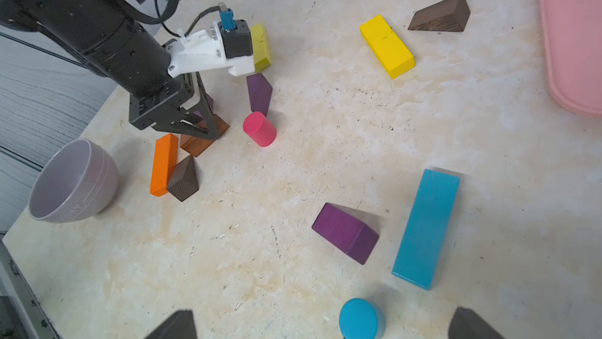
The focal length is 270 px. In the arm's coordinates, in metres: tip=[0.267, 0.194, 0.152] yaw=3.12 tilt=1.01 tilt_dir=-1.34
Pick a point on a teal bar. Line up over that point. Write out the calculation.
Teal bar: at (416, 261)
Going straight down, the gripper lands at: (392, 319)
Error right in the image ≈ 0.025 m
Error up in the image ≈ 0.038 m
Image right, in the arm's axes = (cos(yaw), sin(yaw)) = (cos(3.12), sin(3.12)) = (-1.000, 0.022)
Image up, in the arm's axes = (-sin(yaw), cos(yaw)) = (-0.022, -1.000)
Move = error right × image right + error up × image up = 0.025 × (-1.000, 0.022) + 0.038 × (-0.022, -1.000) = (-0.026, -0.037) m
Goal = tip + move = (0.267, 0.194) + (-0.026, -0.037) = (0.241, 0.157) m
Length of the move = √((-0.026)² + (-0.037)²) = 0.045 m
Already lined up (within 0.02 m)? 0.045 ≥ 0.02, so no
